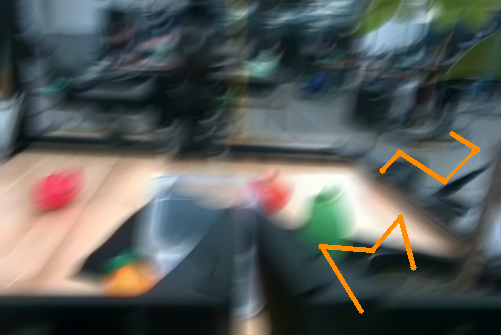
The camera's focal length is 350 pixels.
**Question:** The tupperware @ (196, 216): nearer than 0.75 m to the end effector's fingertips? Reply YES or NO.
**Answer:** YES.

